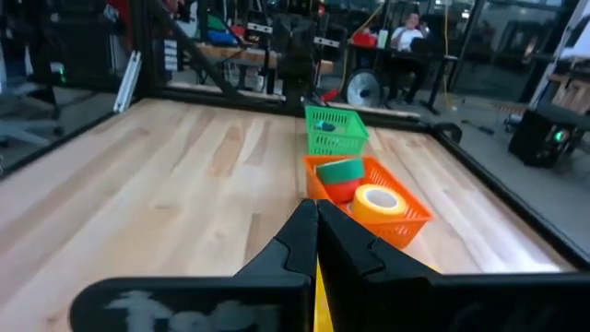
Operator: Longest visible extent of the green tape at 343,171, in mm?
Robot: 60 mm
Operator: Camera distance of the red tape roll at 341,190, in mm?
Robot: 383 mm
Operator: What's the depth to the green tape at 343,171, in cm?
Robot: 38.3 cm
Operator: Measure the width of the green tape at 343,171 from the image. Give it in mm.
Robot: 28 mm
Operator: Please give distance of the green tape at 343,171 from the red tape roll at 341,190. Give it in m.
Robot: 0.025 m
